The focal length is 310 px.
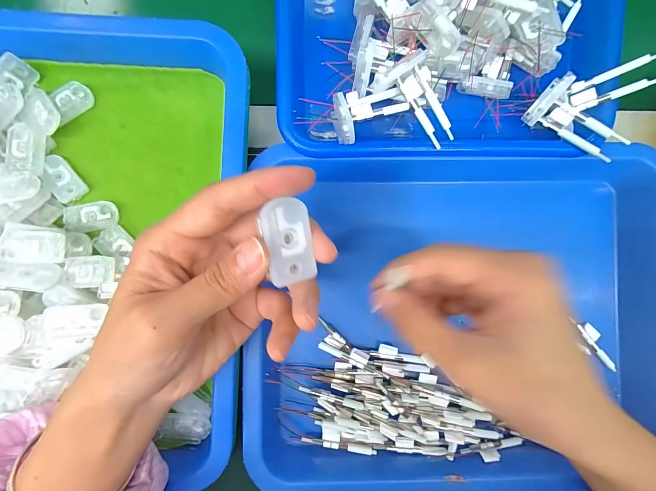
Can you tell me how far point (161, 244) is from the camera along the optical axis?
0.131 meters

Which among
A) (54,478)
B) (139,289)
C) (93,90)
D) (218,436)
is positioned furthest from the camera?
(93,90)

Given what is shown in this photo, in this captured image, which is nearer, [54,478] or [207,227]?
[207,227]

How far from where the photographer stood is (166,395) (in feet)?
0.501

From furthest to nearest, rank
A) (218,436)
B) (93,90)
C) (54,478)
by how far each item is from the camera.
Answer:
(93,90) > (218,436) > (54,478)

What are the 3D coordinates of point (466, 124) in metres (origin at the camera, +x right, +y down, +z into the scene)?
(0.112, -0.098, 0.247)

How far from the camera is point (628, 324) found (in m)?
0.253

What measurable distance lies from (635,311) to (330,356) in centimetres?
25.0

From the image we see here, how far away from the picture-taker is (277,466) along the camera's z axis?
0.227 m

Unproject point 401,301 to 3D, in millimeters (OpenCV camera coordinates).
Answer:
(37, 28, 154)

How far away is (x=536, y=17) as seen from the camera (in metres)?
0.199

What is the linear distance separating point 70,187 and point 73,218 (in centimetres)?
2.4

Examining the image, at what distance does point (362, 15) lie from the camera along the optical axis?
22.5cm

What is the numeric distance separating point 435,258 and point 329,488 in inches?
7.89

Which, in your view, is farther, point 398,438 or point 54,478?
point 398,438

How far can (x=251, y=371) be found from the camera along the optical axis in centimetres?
22.7

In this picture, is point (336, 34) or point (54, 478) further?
point (336, 34)

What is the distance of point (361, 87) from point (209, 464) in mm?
289

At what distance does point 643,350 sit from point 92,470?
1.261 ft

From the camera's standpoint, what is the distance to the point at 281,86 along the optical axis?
222 millimetres

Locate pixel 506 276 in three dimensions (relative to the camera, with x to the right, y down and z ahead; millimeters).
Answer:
(77, 13, 132)

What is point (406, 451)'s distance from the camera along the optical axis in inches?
9.58

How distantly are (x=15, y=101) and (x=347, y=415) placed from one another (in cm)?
34.1
